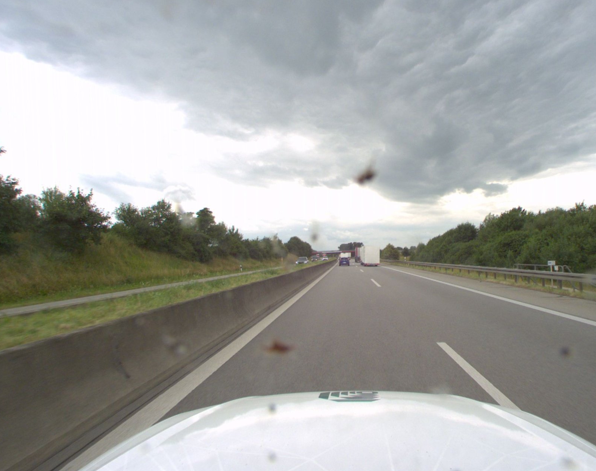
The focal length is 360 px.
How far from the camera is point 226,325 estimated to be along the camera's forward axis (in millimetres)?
7349

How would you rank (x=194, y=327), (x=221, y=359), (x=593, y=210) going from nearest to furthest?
1. (x=221, y=359)
2. (x=194, y=327)
3. (x=593, y=210)

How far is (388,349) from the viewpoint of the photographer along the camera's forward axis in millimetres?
5597

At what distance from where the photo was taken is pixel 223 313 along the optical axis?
7580mm

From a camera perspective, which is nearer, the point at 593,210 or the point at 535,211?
the point at 593,210

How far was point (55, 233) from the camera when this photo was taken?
33.6 meters

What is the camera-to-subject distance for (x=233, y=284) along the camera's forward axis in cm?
944

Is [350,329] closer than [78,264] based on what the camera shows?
Yes

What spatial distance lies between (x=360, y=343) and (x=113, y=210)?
4361 centimetres

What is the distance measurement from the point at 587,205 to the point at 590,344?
197 ft

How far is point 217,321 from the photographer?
23.3 feet

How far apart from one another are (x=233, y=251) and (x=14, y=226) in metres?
49.1

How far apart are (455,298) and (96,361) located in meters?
10.7

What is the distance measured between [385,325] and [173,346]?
423 cm

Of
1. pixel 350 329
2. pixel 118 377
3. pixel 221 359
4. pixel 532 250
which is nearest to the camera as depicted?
pixel 118 377

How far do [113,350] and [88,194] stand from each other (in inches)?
1338

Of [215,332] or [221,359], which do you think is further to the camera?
[215,332]

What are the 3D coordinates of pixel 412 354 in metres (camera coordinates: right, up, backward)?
(1.74, -1.78, -5.21)

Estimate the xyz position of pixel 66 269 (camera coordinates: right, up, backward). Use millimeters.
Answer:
(-17200, -2615, -29855)

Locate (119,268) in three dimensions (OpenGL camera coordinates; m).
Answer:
(-15.92, -3.06, -35.22)

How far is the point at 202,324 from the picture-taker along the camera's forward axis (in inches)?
254

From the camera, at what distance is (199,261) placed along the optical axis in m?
56.4

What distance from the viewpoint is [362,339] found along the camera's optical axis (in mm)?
6354
